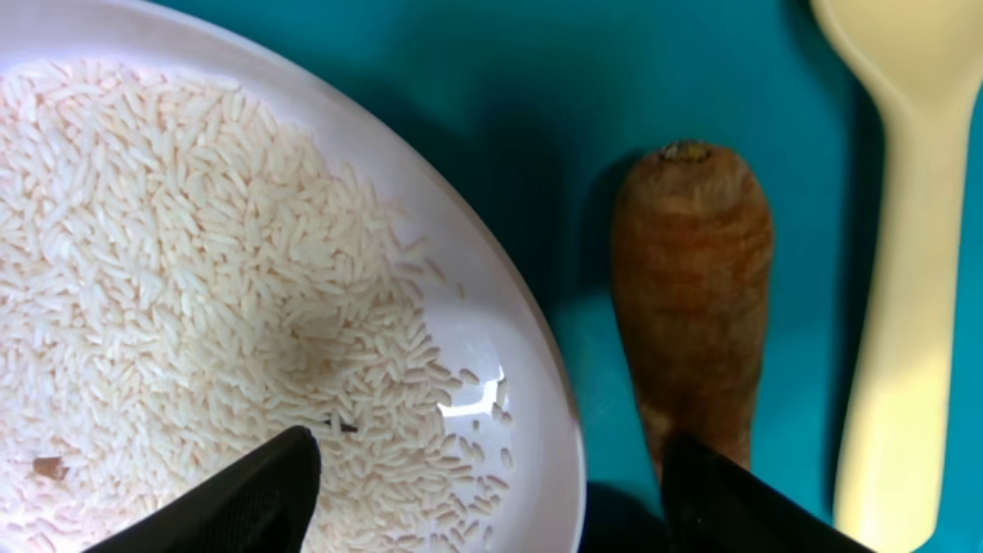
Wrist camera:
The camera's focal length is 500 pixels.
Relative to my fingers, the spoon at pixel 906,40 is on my right.
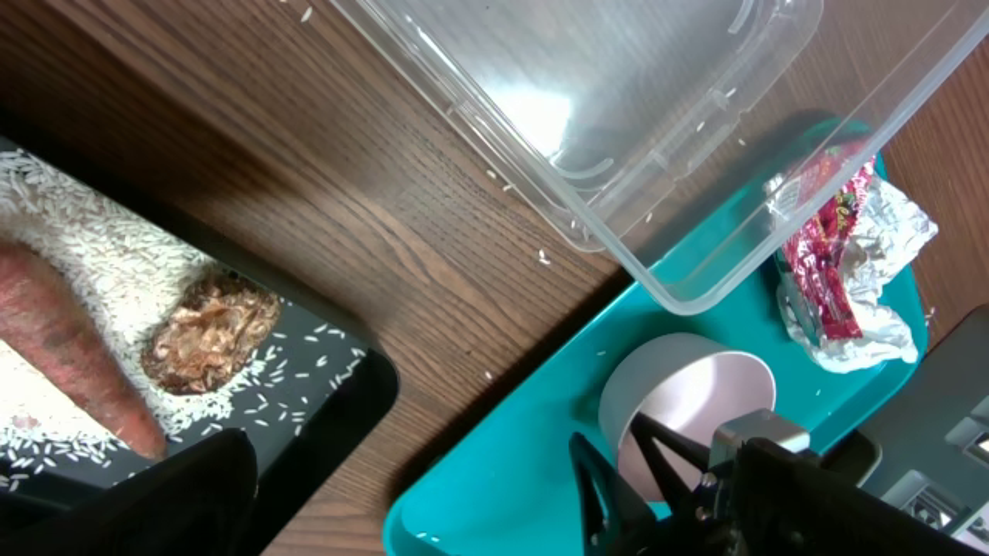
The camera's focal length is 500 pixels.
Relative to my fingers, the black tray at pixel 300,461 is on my left.
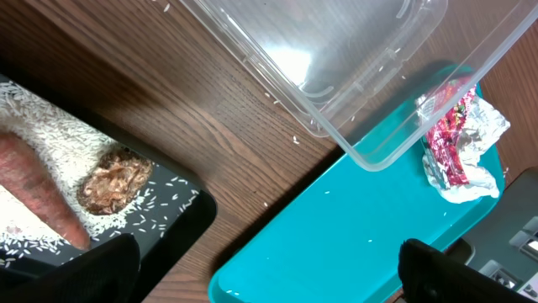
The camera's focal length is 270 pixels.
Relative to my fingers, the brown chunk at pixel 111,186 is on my left.
